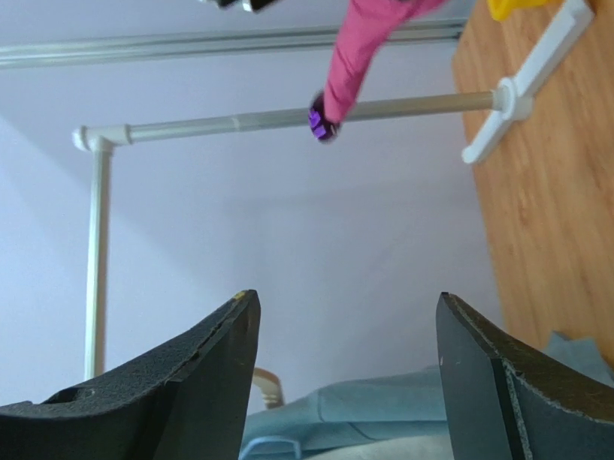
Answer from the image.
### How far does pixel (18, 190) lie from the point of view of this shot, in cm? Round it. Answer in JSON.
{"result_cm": 85}

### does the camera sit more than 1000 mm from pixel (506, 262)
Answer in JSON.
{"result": false}

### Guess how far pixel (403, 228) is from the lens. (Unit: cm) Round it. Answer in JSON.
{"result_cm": 82}

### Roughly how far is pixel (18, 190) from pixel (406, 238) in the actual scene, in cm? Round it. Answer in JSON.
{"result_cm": 65}

